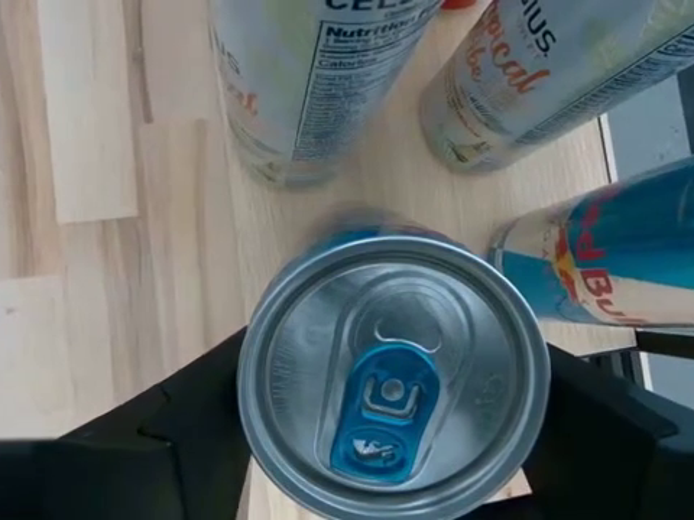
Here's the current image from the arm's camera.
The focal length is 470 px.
### checking depth order, the point at (398, 136) or the point at (486, 145) nearer the camera? Use a full sentence.
Between the point at (398, 136) and the point at (486, 145), the one closer to the camera is the point at (486, 145).

### Checking: how far is the point at (321, 325) from my camera right now? Use a full sentence.
The range from the camera to the point at (321, 325) is 76 millimeters.

### Please report the distance between the lens and the point at (284, 241). Use a full sentence.
From where the picture was taken, the point at (284, 241) is about 217 millimeters away.

### Length of the straight line joining the point at (486, 145) and the point at (570, 93)? Use a full sentence.
Taking depth into account, the point at (486, 145) and the point at (570, 93) are 54 millimeters apart.

